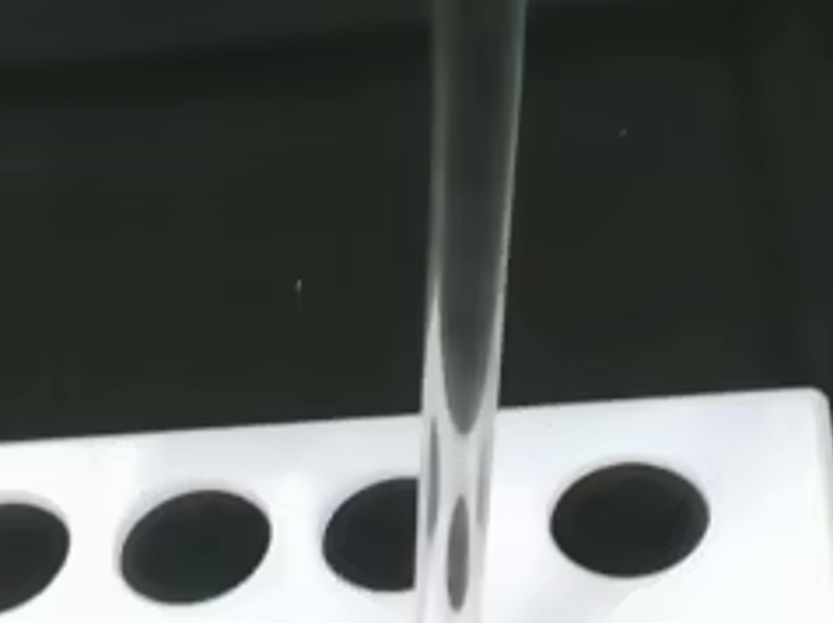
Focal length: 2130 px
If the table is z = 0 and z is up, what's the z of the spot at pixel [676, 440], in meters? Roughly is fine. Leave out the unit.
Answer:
0.09
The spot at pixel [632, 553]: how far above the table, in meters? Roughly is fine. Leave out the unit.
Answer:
0.08
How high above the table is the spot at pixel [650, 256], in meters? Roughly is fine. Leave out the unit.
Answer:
0.00
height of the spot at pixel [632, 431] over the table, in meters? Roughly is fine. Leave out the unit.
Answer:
0.09
